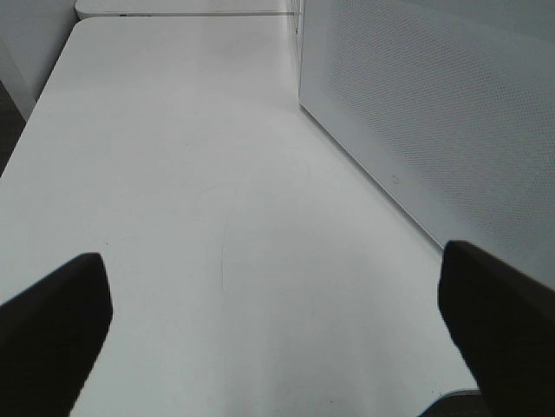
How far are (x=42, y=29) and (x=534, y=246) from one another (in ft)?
2.133

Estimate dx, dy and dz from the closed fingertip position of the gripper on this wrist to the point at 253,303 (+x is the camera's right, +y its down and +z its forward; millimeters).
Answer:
(-19, 68, 255)

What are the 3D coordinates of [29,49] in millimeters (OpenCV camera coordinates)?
(-326, -186, 573)

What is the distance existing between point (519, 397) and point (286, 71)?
55.4 cm

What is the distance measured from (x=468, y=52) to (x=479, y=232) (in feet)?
0.482

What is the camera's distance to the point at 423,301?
1.239 feet

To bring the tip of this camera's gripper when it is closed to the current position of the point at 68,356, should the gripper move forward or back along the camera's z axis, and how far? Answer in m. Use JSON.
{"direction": "back", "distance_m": 0.022}

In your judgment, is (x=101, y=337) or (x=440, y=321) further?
(x=440, y=321)

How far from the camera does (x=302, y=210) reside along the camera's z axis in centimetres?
44.3

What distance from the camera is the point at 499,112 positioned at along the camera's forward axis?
0.980ft

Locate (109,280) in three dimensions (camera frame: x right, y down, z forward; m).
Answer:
(-0.150, 0.082, 0.389)

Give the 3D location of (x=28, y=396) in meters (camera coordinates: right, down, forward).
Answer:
(-0.047, 0.040, 0.082)

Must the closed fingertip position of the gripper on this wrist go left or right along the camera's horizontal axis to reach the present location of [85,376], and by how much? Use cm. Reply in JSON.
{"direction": "left", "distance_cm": 4.7}

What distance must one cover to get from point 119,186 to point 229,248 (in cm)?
14.7

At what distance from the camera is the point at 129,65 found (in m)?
0.611

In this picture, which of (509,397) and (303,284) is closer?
(509,397)

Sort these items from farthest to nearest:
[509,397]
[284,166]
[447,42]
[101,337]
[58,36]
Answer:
[58,36] > [284,166] > [447,42] > [101,337] > [509,397]

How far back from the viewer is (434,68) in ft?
1.099

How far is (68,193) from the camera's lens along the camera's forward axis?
0.457m

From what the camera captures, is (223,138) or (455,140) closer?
(455,140)

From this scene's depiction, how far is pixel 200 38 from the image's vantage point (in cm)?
65.8

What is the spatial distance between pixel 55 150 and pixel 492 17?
0.456m

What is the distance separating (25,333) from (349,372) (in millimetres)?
301

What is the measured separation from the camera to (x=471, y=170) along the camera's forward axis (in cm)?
34.1

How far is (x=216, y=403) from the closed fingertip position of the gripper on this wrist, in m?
0.243

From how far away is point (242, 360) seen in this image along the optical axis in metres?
0.344

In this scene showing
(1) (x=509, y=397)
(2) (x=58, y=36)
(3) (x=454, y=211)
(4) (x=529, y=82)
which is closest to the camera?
(1) (x=509, y=397)
